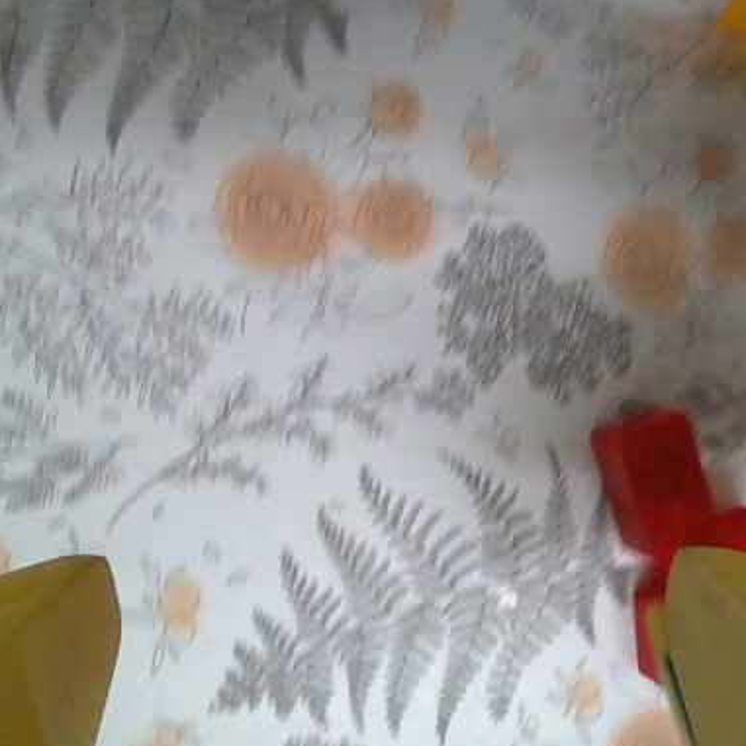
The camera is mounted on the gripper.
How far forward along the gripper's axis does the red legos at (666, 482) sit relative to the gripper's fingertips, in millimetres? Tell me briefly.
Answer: 151 mm more.
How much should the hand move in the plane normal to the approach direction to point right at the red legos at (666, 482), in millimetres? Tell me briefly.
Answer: It's 102 mm right and 106 mm down.
